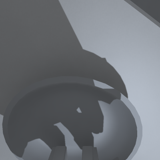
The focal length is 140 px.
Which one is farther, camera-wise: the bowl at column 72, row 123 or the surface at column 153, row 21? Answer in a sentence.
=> When the bowl at column 72, row 123 and the surface at column 153, row 21 are compared by camera distance, the farther is the bowl at column 72, row 123.
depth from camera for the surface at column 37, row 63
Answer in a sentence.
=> The estimated depth of the surface at column 37, row 63 from the camera is 3.4 in.
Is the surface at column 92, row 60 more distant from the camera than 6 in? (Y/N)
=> N
